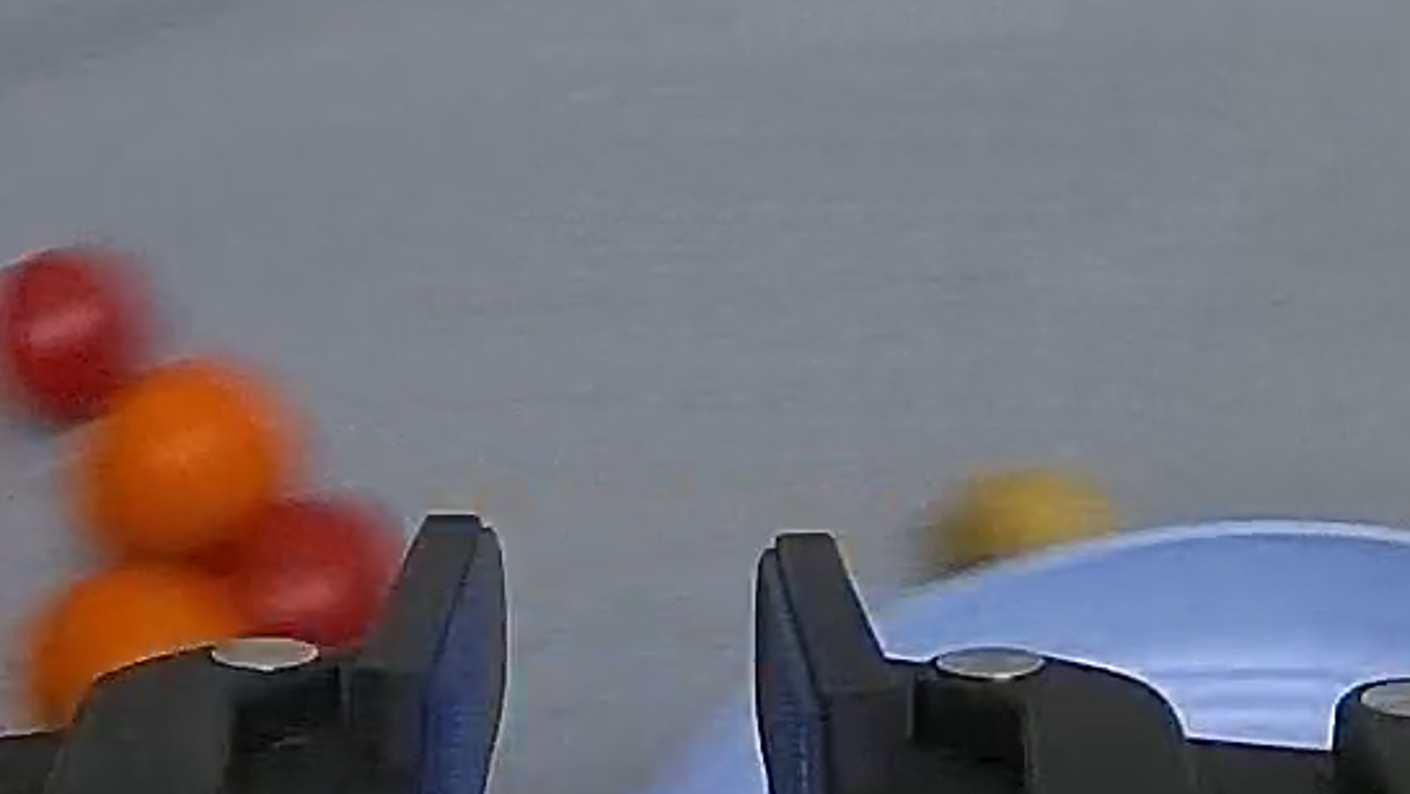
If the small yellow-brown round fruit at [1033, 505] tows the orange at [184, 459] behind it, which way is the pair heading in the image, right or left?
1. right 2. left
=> 1
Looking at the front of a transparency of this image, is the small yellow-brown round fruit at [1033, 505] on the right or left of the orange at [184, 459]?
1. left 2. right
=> 2
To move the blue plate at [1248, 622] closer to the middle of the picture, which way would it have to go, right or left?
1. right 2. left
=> 2
